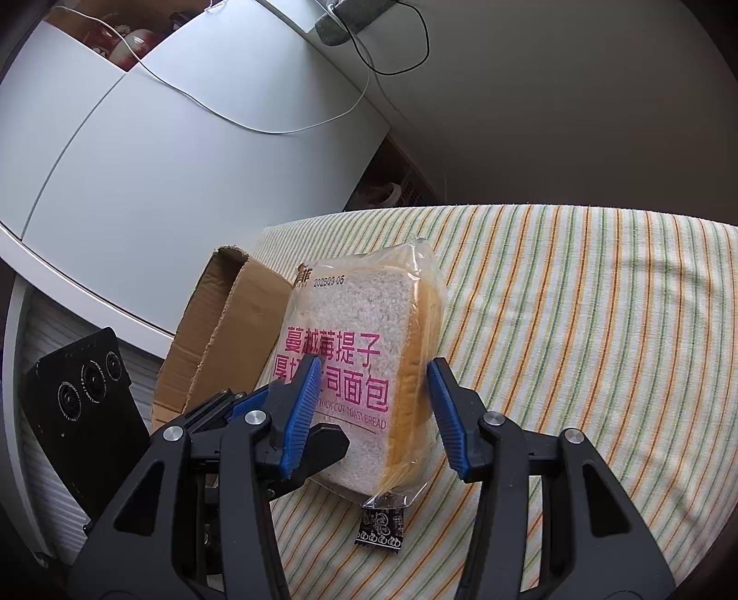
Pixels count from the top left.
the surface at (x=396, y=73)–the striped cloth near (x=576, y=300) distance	54cm.
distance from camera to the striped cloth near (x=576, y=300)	11cm.
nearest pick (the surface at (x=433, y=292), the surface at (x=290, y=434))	The surface at (x=290, y=434).
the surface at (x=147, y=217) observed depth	32cm.
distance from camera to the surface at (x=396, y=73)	43cm.
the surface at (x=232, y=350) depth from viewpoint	22cm.
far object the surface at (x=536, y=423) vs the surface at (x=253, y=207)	The surface at (x=253, y=207).
